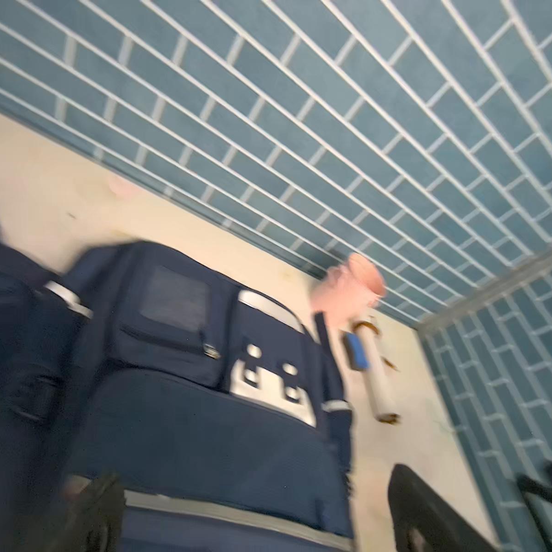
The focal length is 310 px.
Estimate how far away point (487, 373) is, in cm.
74.3
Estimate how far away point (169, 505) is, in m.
0.228
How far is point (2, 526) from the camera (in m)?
0.204
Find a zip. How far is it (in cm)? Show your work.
Location: (206, 349)
Opposite edges: (120, 327), (219, 352)
Apparent span = √((219 − 120)² + (352 − 327)²) = 102 px
Actual span ≈ 10.6 cm
Depth = focal length × actual span / apparent span = 310 × 10.6 / 102 = 32.2 cm
